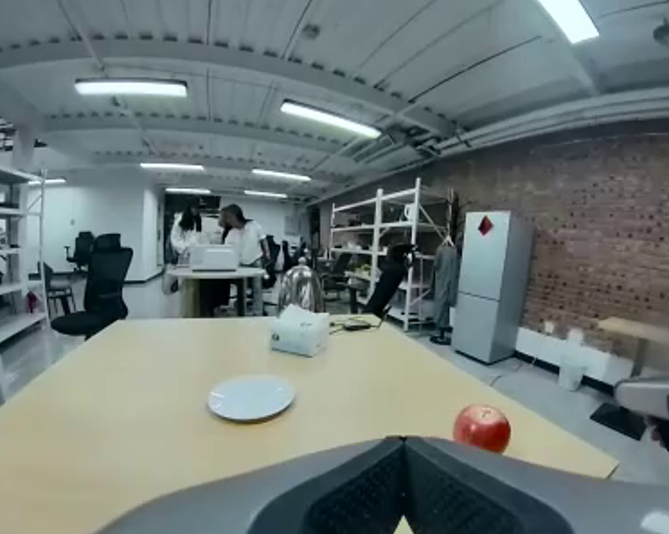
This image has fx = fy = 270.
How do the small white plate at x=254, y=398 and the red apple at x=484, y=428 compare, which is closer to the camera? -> The red apple
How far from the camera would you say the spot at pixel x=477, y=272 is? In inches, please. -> 95.1 inches
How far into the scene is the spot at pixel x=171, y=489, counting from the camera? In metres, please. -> 0.241 metres
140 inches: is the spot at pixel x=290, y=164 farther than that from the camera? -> Yes
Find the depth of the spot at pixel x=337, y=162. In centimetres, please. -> 533.6 centimetres
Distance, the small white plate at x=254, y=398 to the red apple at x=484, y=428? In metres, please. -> 0.382 metres
